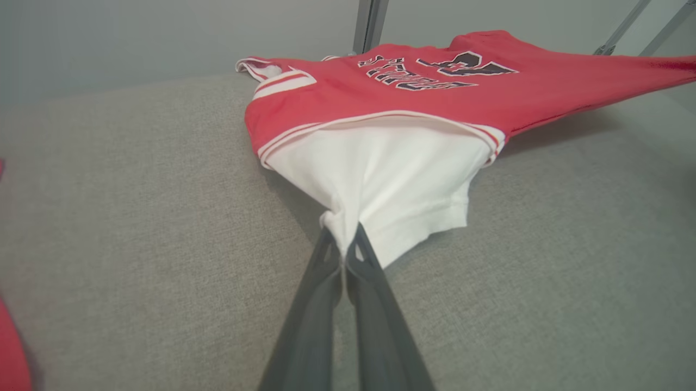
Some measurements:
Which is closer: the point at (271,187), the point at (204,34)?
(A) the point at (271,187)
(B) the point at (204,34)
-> A
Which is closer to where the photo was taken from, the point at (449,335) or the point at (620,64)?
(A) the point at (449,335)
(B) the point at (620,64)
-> A
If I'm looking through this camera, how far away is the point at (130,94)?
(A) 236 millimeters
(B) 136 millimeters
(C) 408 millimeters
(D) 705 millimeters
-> A
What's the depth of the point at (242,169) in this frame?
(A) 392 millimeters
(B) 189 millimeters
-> B
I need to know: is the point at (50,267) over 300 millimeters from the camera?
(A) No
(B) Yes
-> A
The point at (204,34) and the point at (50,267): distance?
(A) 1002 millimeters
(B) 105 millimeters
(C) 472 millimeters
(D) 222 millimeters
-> C
